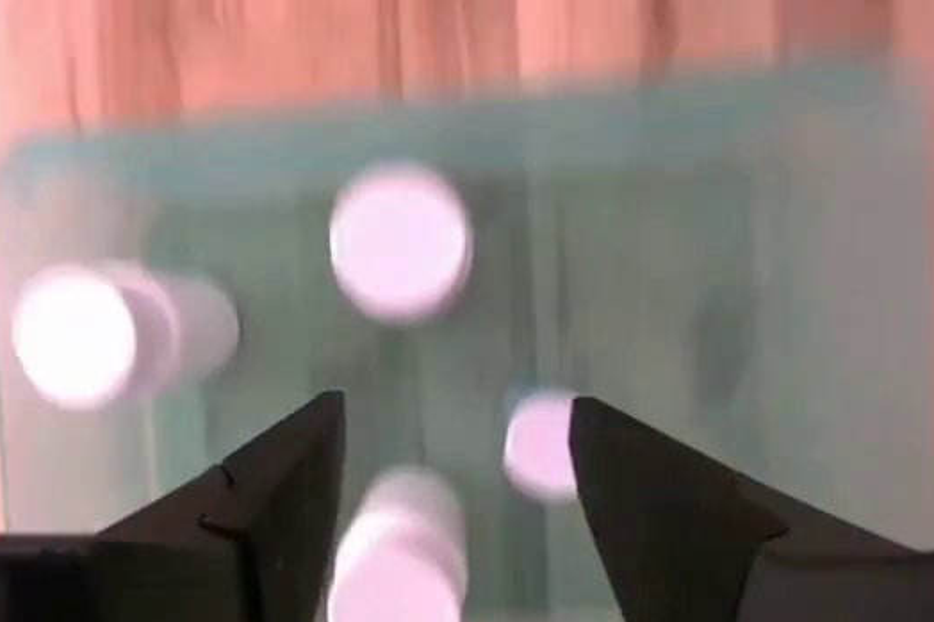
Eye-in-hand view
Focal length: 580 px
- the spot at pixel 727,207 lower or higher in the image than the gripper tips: higher
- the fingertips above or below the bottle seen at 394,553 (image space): above
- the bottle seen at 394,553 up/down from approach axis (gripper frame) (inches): 1.9 down
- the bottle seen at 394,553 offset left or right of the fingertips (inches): 0.6 left
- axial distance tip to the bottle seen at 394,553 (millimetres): 20
